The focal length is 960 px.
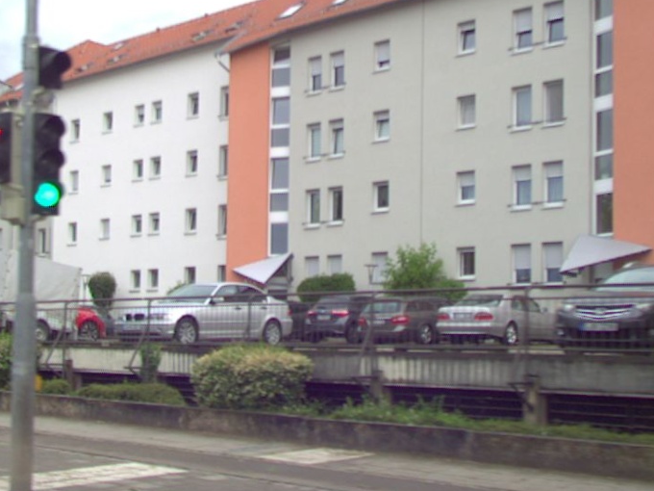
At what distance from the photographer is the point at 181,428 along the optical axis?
49.1 ft

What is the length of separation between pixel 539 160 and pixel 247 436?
21.7 metres

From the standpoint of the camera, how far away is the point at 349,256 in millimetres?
37683

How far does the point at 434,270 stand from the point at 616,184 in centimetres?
669

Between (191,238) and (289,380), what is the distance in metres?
30.4

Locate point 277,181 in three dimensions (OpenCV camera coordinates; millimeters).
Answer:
(-2259, -2761, 43024)

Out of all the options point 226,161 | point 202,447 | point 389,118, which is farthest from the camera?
point 226,161

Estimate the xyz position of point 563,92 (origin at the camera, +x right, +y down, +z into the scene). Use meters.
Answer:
(7.81, -4.90, 33.17)

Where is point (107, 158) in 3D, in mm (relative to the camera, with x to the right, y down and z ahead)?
(-11215, -4289, 48425)

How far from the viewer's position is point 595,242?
31.6 meters

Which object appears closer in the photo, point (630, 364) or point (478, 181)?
point (630, 364)

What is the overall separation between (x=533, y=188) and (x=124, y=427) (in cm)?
2101

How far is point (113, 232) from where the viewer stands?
156 ft

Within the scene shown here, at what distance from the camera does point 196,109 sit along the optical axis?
4472cm

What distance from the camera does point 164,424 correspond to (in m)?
15.2

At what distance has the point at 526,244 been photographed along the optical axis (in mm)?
33390

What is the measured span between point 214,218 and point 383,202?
9.64 meters

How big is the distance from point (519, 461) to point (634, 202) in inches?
818

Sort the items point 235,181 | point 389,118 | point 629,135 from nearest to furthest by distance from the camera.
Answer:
point 629,135 → point 389,118 → point 235,181

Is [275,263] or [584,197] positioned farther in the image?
[275,263]

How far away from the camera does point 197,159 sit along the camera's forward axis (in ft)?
146

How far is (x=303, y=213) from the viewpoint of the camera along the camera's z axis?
39.3 m

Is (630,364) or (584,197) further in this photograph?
(584,197)
